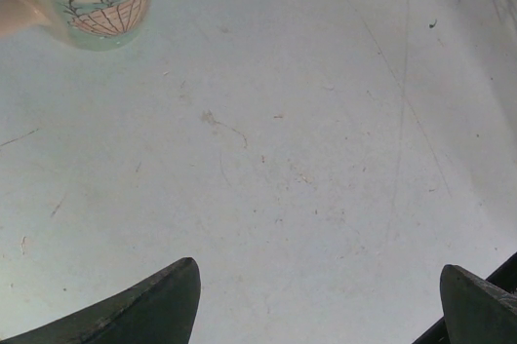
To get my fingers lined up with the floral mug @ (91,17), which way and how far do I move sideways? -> left 12.6 cm
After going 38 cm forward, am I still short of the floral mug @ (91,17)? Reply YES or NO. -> NO
